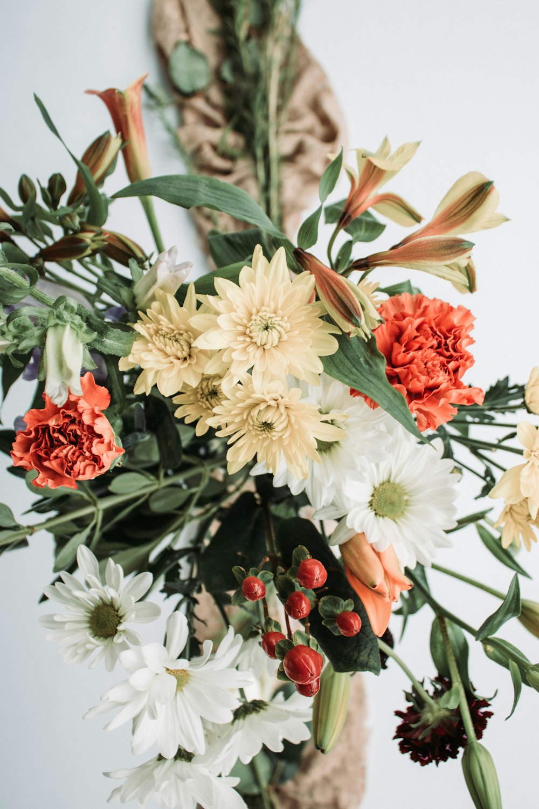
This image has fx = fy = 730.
Q: How far does the camera sit from the yellow chrysanthemum bloom at column 267, row 324?
a) 33.2cm b) 17.4cm
A: a)
Q: Where along the depth axis is point column 493, row 632, counting from the camera?
a) 8.9cm b) 38.3cm c) 79.4cm d) 18.4cm
A: b)
Q: If I'm looking through this camera, how far away is the white daisy at column 174, row 692?
a) 77.4cm b) 36.3cm c) 17.0cm
A: b)
Q: By what amount is point column 117, row 535 deeper than point column 359, row 494?
a) 10.5cm b) 4.8cm
A: a)
Q: Tell me how much more distant point column 389, row 492 is than the orange carnation at column 427, row 355.
a) 10.8cm b) 5.2cm
A: b)
Q: I want to know how far the green leaf at column 203, row 197 is from the camera.
a) 36.0cm b) 144.4cm c) 289.0cm d) 72.1cm
A: a)
